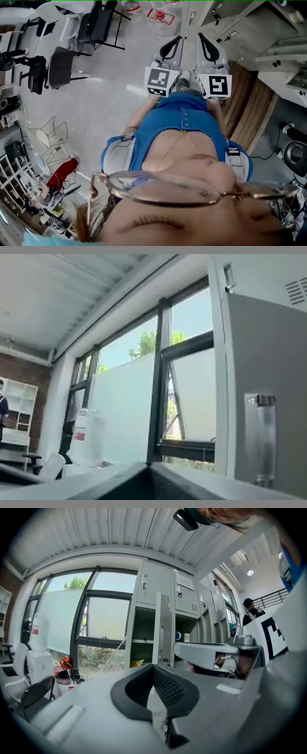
Distance of the spot at (212,341) from camera < 2.4 feet?
no
How much more distant than the vertical handle at pixel (261,440) is the spot at (72,273)? Roughly is fine.
6 feet
Depth to the spot at (206,303), please. Roughly is fine.
5 feet
Find the real distance, not the image one, between the spot at (212,341) and the spot at (159,442). Roughly is fine.
3 feet
Tell which is farther away: the spot at (42,294) or the spot at (188,349).
the spot at (42,294)
